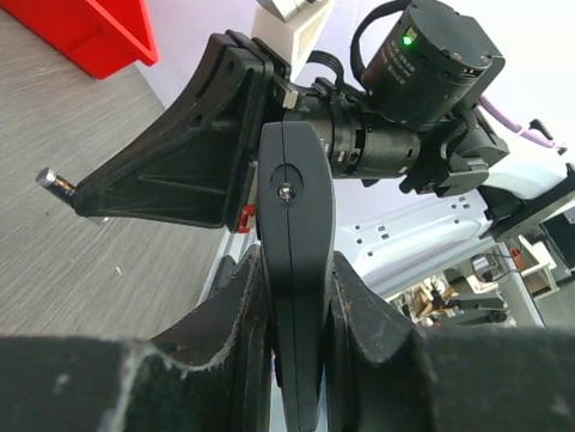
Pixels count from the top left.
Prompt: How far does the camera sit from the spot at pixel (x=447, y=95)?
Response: around 25.6 centimetres

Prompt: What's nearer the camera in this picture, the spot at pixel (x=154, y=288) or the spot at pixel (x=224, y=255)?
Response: the spot at pixel (x=154, y=288)

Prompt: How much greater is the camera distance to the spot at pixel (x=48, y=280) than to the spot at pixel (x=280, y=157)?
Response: around 26.9 centimetres

